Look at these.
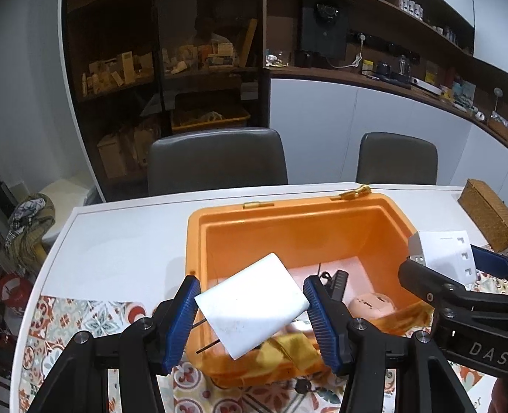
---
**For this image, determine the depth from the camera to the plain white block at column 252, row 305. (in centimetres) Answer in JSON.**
{"answer_cm": 9.4}

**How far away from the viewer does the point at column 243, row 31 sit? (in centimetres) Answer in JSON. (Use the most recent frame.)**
{"answer_cm": 79.4}

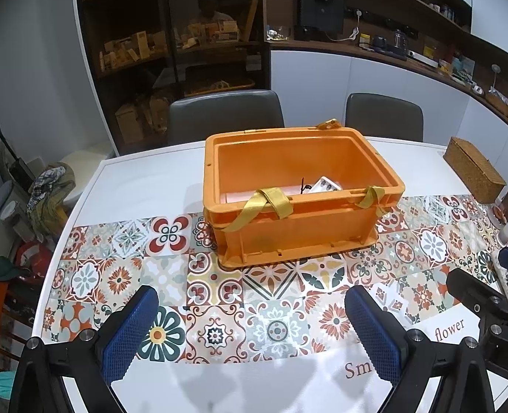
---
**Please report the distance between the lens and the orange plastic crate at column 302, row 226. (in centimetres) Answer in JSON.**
{"answer_cm": 32.6}

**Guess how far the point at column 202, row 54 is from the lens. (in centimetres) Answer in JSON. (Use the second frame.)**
{"answer_cm": 124.7}

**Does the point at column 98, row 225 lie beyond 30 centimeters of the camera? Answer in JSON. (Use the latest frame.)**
{"answer": true}

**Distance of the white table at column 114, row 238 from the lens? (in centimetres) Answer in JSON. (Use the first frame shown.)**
{"answer_cm": 43.6}

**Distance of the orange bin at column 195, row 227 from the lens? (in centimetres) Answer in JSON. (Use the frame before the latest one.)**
{"answer_cm": 26.0}

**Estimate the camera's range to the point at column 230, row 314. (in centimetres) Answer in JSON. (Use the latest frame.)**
{"answer_cm": 31.5}

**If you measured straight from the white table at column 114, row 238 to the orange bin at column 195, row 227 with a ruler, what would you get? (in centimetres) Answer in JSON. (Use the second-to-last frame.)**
{"answer_cm": 30.4}

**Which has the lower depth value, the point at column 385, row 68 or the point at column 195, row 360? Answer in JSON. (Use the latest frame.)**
{"answer": "point at column 195, row 360"}

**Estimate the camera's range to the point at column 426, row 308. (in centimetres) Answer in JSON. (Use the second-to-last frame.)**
{"answer_cm": 15.3}

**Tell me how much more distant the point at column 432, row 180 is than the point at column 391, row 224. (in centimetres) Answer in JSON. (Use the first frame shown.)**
{"answer_cm": 35.4}

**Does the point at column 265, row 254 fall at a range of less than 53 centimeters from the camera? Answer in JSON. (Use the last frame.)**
{"answer": true}

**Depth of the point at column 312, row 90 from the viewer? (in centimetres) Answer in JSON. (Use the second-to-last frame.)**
{"answer_cm": 80.4}

